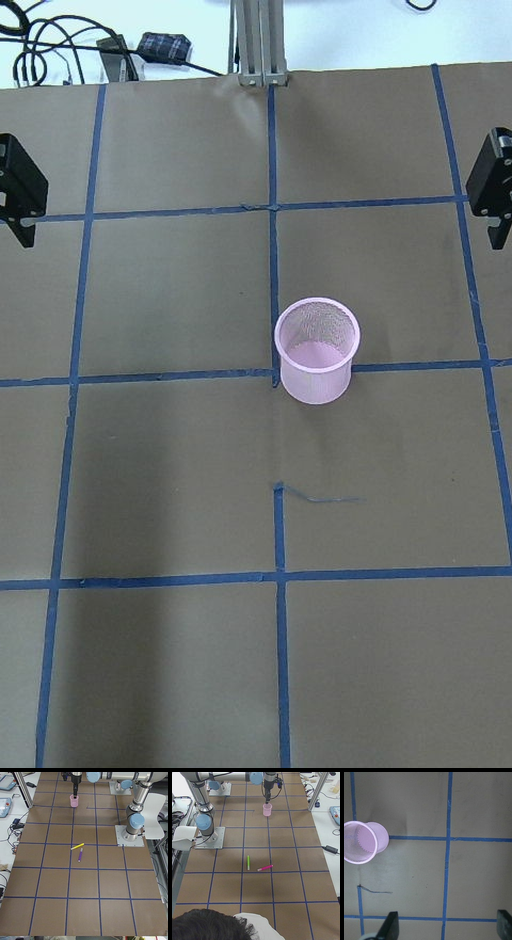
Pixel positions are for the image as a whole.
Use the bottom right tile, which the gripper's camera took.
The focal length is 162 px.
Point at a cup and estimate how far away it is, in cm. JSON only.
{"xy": [360, 842], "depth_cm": 43.0}
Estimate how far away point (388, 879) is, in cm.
45.7
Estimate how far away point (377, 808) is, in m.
0.416
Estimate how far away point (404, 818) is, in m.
0.422
